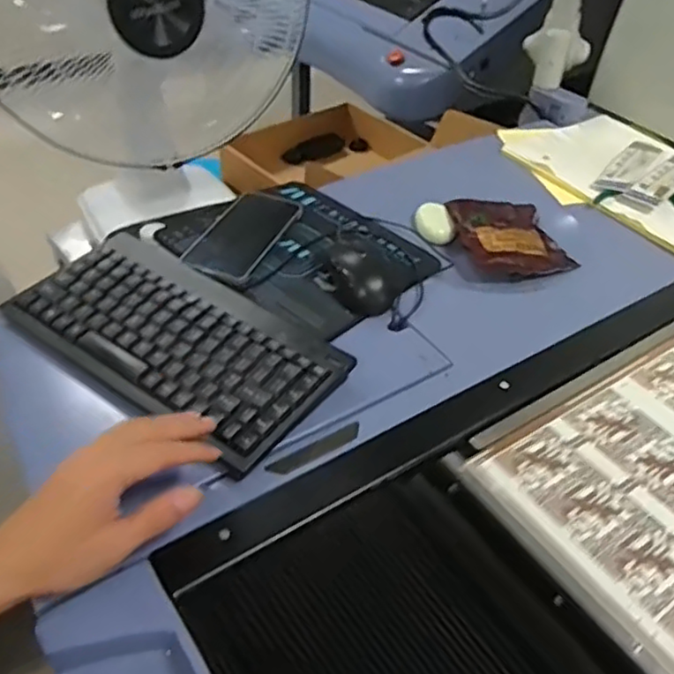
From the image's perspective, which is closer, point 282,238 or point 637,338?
point 637,338

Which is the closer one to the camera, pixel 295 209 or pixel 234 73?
pixel 295 209

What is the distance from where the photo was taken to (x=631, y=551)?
18.10 inches

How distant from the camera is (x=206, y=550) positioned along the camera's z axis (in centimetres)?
44.4

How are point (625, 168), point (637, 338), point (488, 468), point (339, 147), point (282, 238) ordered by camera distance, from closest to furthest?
point (488, 468), point (637, 338), point (282, 238), point (625, 168), point (339, 147)

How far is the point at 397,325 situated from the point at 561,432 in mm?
189

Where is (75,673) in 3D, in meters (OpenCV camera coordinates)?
(-0.162, 0.208, 0.396)

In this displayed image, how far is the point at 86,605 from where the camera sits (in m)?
0.411

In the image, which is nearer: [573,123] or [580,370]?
[580,370]

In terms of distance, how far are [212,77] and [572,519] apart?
0.926 m

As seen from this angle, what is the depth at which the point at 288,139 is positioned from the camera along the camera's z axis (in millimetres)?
1524

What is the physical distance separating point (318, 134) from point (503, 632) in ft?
4.240

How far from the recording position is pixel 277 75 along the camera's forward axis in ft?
3.576

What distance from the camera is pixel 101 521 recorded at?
39.4cm

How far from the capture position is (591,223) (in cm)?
81.3

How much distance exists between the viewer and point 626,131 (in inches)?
38.48

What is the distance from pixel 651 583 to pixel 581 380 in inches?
7.91

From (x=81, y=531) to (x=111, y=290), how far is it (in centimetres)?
27.6

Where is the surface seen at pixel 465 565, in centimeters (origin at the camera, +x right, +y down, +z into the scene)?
(9.0, 16.0, 44.6)

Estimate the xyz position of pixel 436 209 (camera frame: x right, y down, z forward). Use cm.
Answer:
(12.5, -16.0, 81.8)

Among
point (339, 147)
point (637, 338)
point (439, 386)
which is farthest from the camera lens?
point (339, 147)

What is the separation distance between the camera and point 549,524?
1.546ft

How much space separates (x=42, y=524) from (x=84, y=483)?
3.3 cm
